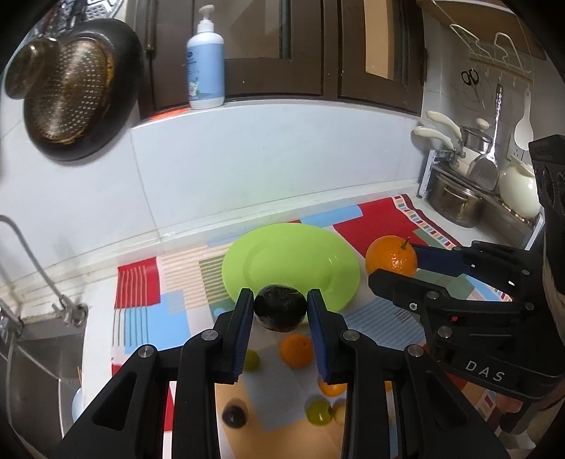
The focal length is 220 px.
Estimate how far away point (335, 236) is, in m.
0.39
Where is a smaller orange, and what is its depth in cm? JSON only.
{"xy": [328, 389], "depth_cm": 18.1}
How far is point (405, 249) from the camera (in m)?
0.13
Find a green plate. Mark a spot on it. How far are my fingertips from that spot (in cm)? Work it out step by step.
Where the fingertips would meet: at (279, 296), depth ≈ 13.1 cm
Green plate: at (303, 257), depth ≈ 36.7 cm
Forward = object depth − fingertip depth = 36.7 − 13.1 = 23.6 cm
Right of the fingertips ≈ 4.0 cm
Down from the fingertips ≈ -0.5 cm
Total distance = √(forward² + right² + down²) = √(23.6² + 4.0² + (-0.5)²) = 23.9 cm
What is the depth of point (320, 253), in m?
0.37
